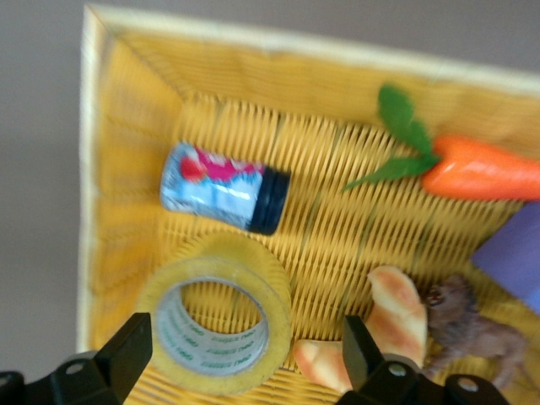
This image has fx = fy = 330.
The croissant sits 24 centimeters from the camera.
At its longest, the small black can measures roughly 8 centimeters.
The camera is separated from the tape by 22 centimeters.
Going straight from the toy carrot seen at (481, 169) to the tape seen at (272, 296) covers 16 centimeters.
